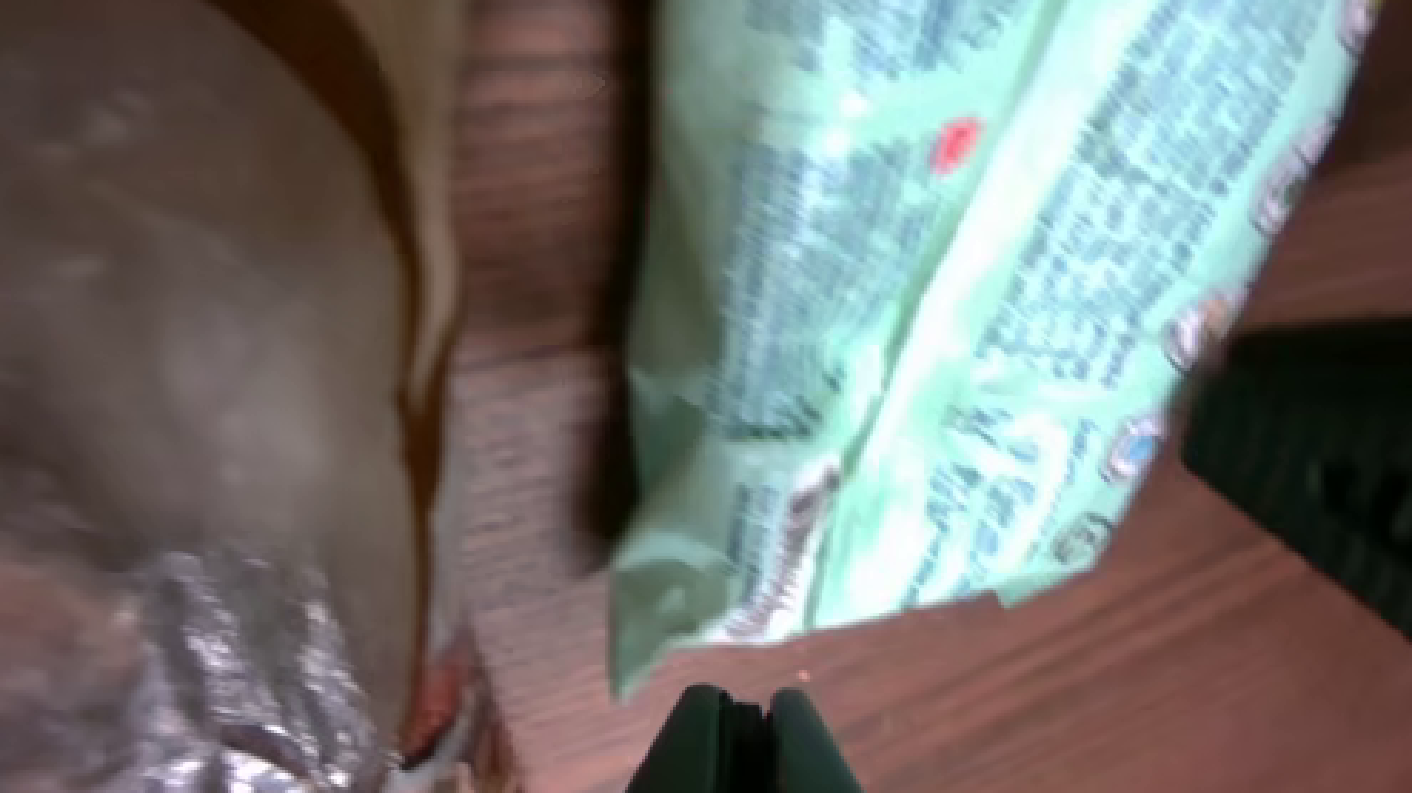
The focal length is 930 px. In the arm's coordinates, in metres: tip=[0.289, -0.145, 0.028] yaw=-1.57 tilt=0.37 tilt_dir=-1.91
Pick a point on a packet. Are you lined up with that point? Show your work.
Packet: pixel (1005, 84)
Going straight down, the gripper lands at: (682, 607)
Offset right in the image ≈ 0.027 m
Offset up in the image ≈ 0.061 m
Image right, in the arm's axes = (cos(yaw), sin(yaw)) = (cos(-1.57), sin(-1.57)) = (0.001, -1.000)
Image up, in the arm's axes = (-sin(yaw), cos(yaw)) = (1.000, 0.001)
Move = offset right × image right + offset up × image up = 0.027 × (0.001, -1.000) + 0.061 × (1.000, 0.001) = (0.061, -0.027) m
Target = tip + move = (0.289, -0.145) + (0.061, -0.027) = (0.350, -0.172) m
Length of the move = √(0.061² + (-0.027)²) = 0.067 m
Lined up (within 0.02 m)? 0.067 ≥ 0.02, so no
